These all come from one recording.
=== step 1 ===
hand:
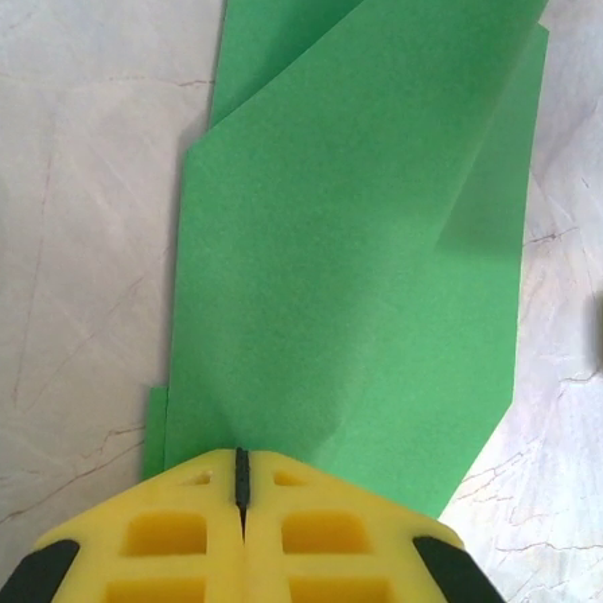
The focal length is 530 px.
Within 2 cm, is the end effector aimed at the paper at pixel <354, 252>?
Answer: No
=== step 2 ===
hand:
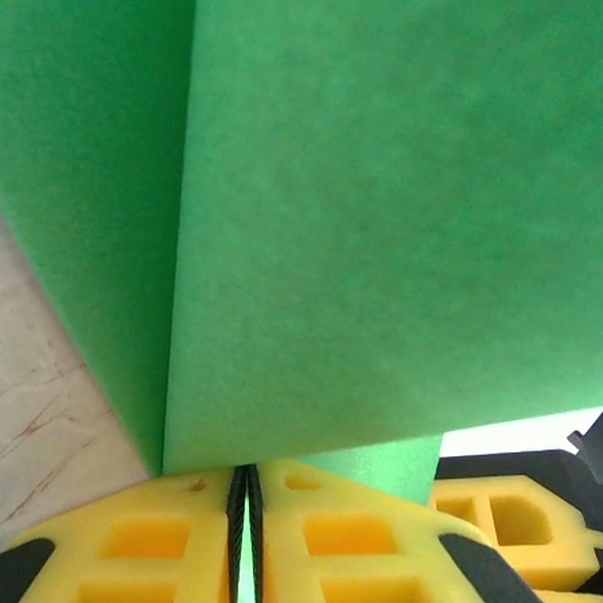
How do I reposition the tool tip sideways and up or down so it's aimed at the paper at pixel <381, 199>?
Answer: Right 1.4 cm, then up 5.6 cm
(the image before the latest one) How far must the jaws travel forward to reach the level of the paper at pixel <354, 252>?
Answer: 2.2 cm
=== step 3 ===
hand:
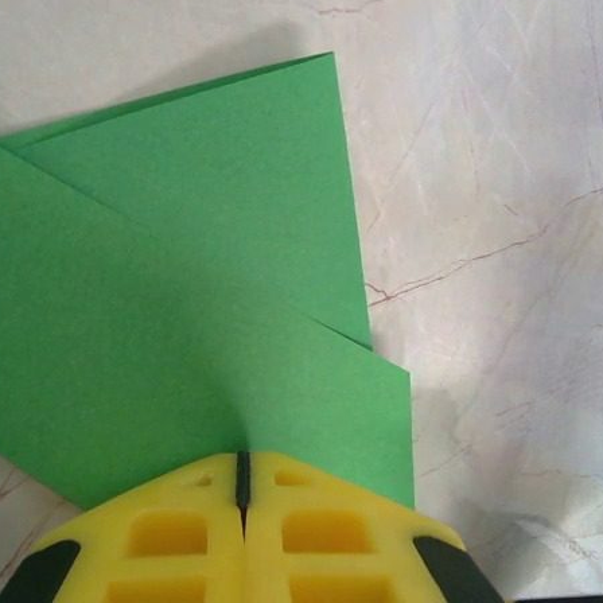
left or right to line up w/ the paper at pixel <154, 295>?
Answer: Left
